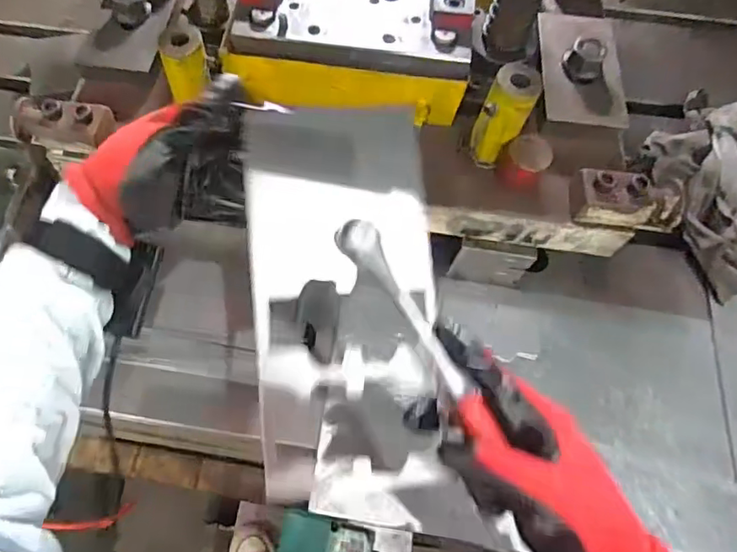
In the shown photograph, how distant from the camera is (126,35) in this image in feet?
1.839

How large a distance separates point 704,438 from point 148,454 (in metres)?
1.043

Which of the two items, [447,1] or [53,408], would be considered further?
[447,1]

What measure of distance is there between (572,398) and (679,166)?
1.072 ft

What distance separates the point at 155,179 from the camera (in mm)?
355

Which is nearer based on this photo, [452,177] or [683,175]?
[452,177]

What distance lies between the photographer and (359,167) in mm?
384

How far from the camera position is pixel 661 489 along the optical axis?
23.52 inches

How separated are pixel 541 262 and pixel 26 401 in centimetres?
54.6

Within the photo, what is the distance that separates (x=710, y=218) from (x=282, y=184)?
1.857 ft

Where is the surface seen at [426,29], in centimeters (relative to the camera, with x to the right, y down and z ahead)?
(5.3, -23.1, 50.9)

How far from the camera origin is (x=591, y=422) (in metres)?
0.611

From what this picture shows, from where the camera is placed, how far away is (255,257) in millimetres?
364

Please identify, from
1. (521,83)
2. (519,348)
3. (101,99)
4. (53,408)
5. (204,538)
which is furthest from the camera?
(204,538)

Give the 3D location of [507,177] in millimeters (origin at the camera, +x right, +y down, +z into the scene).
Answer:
(132, -96, 547)

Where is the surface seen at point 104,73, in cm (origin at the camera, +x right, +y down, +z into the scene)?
(-28.1, -21.6, 55.0)

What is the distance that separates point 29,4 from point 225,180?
695mm

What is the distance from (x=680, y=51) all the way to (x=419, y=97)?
1.848 feet

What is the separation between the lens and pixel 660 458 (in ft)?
1.989

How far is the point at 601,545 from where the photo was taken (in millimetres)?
331

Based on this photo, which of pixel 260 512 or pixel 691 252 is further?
pixel 260 512

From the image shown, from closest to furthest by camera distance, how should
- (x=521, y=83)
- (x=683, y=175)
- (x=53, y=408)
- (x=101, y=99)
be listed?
(x=53, y=408) < (x=521, y=83) < (x=101, y=99) < (x=683, y=175)

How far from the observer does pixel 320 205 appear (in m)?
0.371
